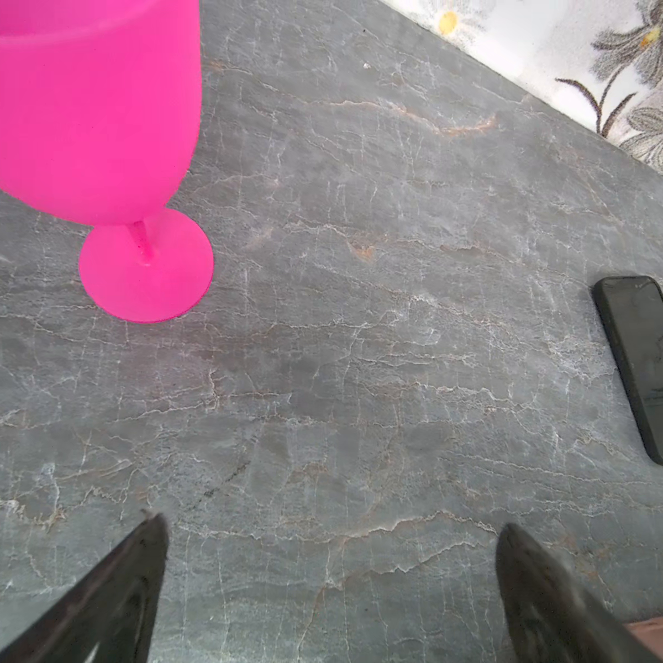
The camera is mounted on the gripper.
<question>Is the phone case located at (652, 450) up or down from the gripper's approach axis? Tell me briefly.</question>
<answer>It's down in the gripper's frame.</answer>
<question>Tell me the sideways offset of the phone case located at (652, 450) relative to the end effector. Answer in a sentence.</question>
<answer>For the fingers to line up with the phone case located at (652, 450), the hand should shift 10.0 inches to the right.</answer>
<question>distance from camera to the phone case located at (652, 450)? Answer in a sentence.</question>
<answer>The depth of the phone case located at (652, 450) is 11.5 inches.</answer>
